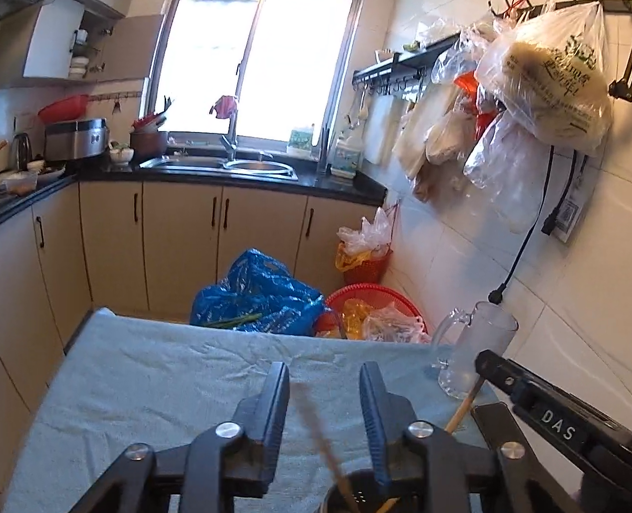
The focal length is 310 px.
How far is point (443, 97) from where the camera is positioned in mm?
798

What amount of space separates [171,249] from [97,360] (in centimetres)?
103.6

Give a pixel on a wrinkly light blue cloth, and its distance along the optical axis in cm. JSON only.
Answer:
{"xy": [138, 383], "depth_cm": 33.1}

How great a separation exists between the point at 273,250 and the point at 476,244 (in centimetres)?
89.3

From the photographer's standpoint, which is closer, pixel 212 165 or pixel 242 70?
pixel 212 165

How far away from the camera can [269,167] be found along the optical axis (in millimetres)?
1515

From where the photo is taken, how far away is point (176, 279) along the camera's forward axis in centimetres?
136.2

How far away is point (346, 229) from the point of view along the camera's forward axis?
4.058 feet

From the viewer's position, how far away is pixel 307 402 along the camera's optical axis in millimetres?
376

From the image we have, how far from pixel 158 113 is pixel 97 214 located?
0.637 m

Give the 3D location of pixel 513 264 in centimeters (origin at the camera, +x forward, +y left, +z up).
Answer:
(59.6, -44.6, -0.6)

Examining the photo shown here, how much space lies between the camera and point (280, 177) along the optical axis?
1.368 meters

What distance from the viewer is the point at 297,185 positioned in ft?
4.241

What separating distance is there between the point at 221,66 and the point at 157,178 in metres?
0.901

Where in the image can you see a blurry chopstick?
(335,467)

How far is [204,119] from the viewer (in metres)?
1.649

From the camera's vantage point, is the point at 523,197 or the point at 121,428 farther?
the point at 523,197

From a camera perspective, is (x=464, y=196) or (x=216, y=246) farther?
(x=216, y=246)

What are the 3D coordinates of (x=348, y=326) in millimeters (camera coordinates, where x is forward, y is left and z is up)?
(871, -94, -201)
